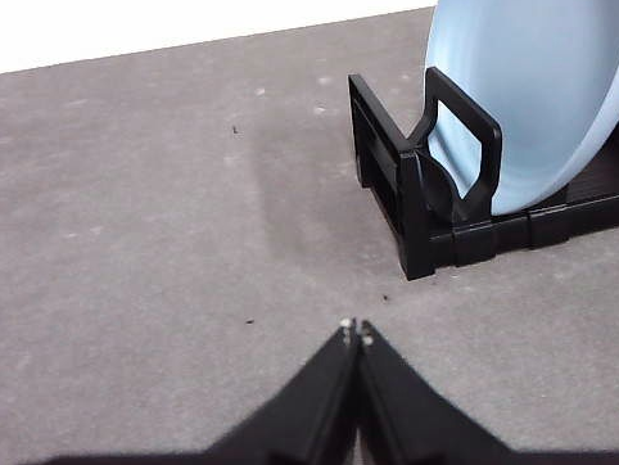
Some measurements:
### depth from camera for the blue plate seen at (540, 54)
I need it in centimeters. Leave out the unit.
31.5

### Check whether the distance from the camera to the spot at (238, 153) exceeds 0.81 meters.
No.

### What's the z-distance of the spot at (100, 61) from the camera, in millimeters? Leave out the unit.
712

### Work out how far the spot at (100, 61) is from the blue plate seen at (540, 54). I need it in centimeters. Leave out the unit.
55.4

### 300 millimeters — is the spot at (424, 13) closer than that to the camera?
No.

